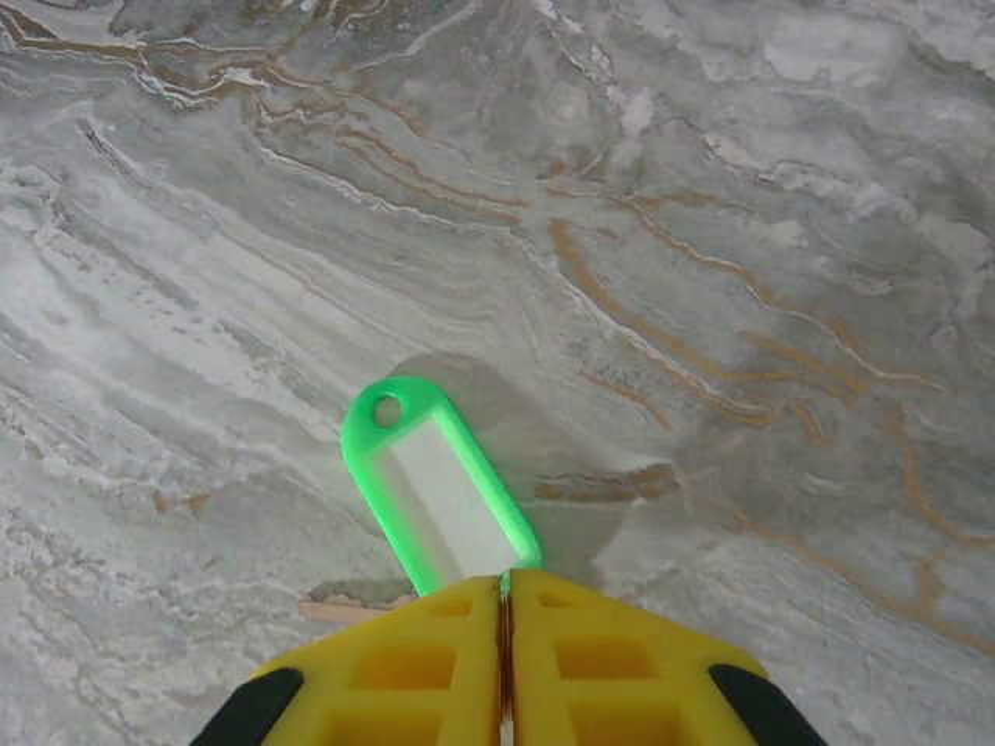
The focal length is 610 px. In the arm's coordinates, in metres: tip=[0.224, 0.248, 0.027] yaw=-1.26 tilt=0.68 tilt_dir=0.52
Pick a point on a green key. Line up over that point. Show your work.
Green key: pixel (439, 495)
Spot straight below the gripper: (517, 593)
Offset right in the image ~ -0.013 m
Offset up in the image ~ 0.017 m
Image right, in the arm's axes = (cos(yaw), sin(yaw)) = (cos(-1.26), sin(-1.26)) = (0.306, -0.952)
Image up, in the arm's axes = (-sin(yaw), cos(yaw)) = (0.952, 0.306)
Move = offset right * image right + offset up * image up = -0.013 * (0.306, -0.952) + 0.017 * (0.952, 0.306) = (0.012, 0.018) m
New position = tip + move = (0.224, 0.248) + (0.012, 0.018) = (0.236, 0.266) m
Distance to move = sqrt(0.012**2 + 0.018**2) = 0.022 m
Lined up before moving (within 0.02 m)? 0.022 >= 0.02, so no
